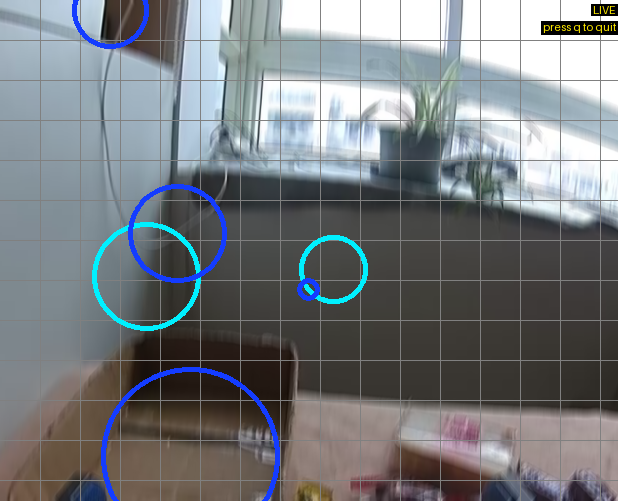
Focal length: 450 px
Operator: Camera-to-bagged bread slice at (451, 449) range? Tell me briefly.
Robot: Close to 12.9 inches.
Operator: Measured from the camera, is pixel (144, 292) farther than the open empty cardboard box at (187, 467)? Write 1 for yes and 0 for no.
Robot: 1
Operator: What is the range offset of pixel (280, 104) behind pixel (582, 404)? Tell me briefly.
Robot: 25.1 inches farther.
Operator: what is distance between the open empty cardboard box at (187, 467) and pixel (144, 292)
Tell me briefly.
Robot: Roughly 18.5 inches in a straight line.
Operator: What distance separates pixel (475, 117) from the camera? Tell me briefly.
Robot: Roughly 61.1 inches from the viewpoint.
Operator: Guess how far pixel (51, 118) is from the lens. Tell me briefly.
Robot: Estimated at 16.1 inches.
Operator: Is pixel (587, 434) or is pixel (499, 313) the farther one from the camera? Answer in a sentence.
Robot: It would be pixel (499, 313).
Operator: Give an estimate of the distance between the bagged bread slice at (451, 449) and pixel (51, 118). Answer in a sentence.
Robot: The distance is about 19.8 inches.
